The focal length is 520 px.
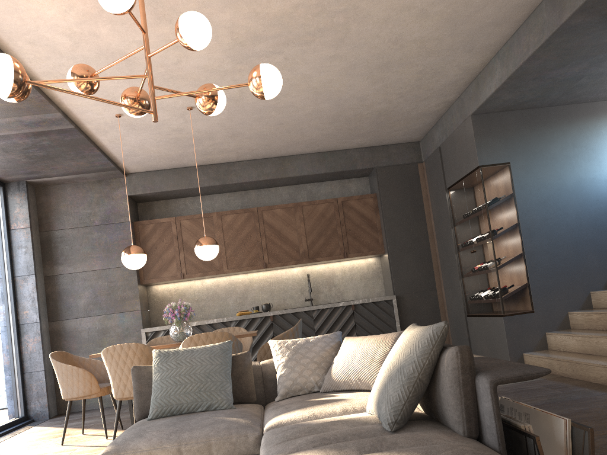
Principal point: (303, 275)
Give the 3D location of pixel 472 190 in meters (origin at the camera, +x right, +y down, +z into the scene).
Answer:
(1.90, -0.95, 5.86)

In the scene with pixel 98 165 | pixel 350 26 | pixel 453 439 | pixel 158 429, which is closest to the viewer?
pixel 453 439

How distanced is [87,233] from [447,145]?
4.78 meters

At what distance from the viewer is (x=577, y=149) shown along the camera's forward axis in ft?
18.7

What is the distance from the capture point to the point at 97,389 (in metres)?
4.70

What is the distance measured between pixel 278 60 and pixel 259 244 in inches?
123

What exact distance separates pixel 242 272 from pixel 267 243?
0.53 metres

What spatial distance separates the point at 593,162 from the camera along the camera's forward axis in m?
5.69

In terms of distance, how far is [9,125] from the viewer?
4956 mm

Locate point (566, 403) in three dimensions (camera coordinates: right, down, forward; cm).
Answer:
(189, 92, 375)

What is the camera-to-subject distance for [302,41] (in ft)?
13.8

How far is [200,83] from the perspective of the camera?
15.5 ft

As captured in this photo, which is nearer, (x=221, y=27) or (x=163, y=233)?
(x=221, y=27)

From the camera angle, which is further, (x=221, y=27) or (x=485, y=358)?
(x=221, y=27)

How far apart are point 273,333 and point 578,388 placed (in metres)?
4.23

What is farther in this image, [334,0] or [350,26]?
[350,26]

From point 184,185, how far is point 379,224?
275cm

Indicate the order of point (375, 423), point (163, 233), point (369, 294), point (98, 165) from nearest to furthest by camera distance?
point (375, 423)
point (98, 165)
point (163, 233)
point (369, 294)

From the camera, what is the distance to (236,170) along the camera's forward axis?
23.5 ft

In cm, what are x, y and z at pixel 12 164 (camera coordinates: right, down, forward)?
(-333, -127, 599)

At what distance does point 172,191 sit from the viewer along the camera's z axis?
715 centimetres

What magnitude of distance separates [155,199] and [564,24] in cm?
544

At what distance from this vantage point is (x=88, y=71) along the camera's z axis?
3.17 metres
